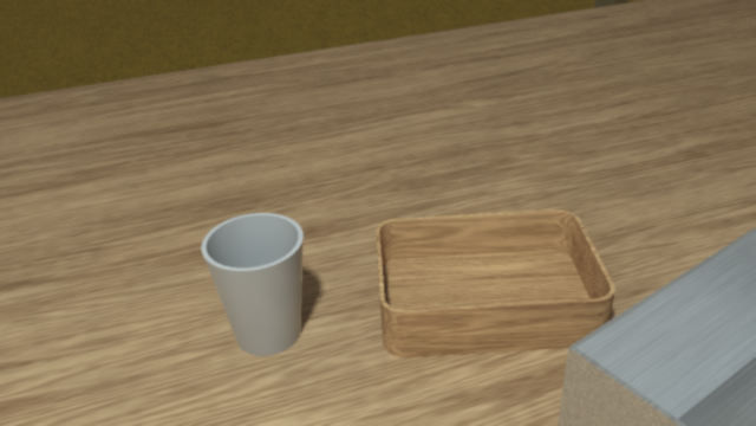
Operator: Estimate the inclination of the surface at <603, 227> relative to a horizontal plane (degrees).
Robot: 0 degrees.
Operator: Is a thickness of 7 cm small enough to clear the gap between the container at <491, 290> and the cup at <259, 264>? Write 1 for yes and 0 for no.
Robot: 0
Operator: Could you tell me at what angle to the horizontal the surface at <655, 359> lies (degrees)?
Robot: 90 degrees.
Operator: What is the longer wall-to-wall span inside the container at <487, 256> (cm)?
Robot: 15 cm.
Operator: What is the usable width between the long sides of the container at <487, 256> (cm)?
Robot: 10 cm.
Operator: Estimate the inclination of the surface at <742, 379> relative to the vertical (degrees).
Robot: 90 degrees.
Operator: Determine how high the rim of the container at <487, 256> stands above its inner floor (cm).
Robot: 4 cm.
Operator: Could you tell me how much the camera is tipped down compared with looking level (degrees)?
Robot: 33 degrees.
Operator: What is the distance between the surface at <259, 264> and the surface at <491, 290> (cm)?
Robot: 17 cm.
